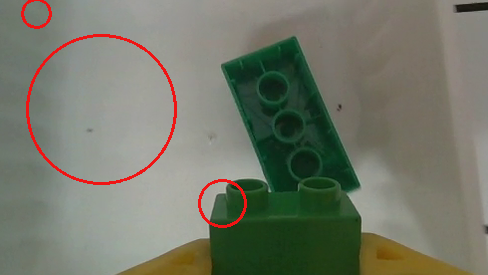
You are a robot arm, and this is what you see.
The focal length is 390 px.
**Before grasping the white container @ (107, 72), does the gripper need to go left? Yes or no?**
Yes.

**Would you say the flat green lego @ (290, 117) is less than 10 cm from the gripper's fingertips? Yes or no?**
Yes.

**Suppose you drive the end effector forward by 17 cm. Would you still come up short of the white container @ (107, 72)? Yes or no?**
No.

